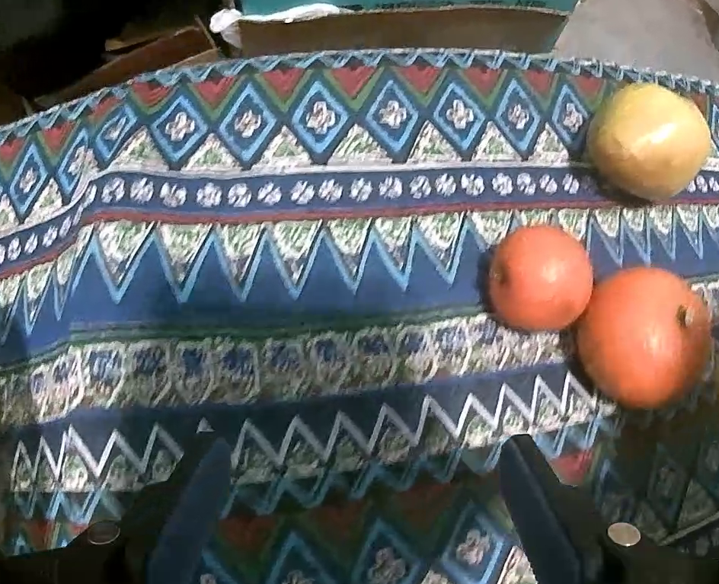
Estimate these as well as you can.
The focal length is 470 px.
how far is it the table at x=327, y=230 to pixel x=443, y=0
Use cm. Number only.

29.9

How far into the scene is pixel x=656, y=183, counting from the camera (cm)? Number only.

20.0

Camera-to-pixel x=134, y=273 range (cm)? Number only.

17.3

